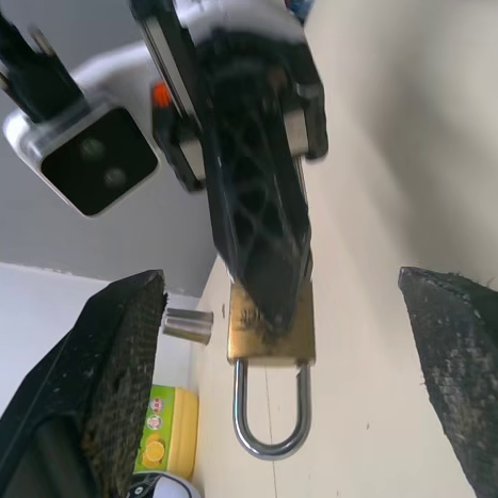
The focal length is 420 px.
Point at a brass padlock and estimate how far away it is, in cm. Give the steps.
Position in the image: (250, 346)
Opposite edges: (235, 371), (308, 370)
Size in pixels = sqrt((308 - 235)^2 + (371 - 370)^2) = 73 px
Physical size ≈ 2.1 cm
Distance = focal length * physical size / size in pixels = 420 * 2.1 / 73 = 12.1 cm
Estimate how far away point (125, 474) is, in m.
0.073
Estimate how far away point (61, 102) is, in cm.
14.7
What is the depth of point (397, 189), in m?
0.239
